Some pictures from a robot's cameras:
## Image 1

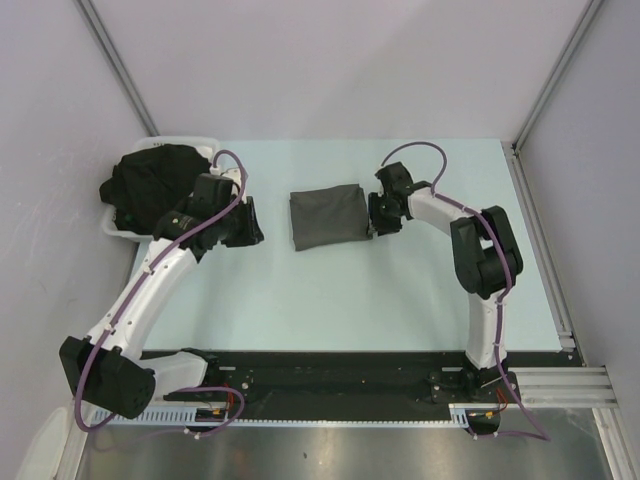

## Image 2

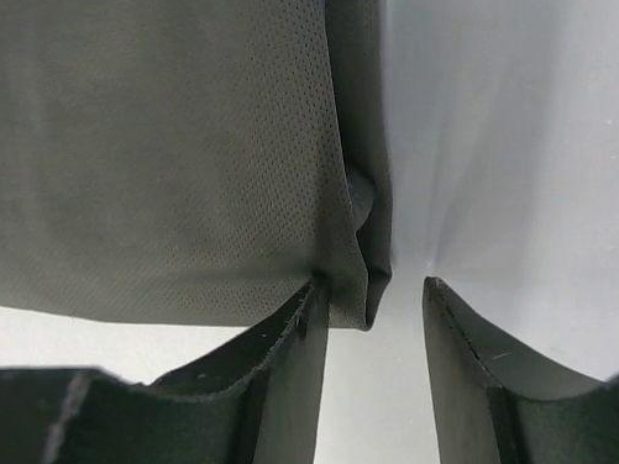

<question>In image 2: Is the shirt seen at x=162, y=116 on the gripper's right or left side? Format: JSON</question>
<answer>{"value": "left"}</answer>
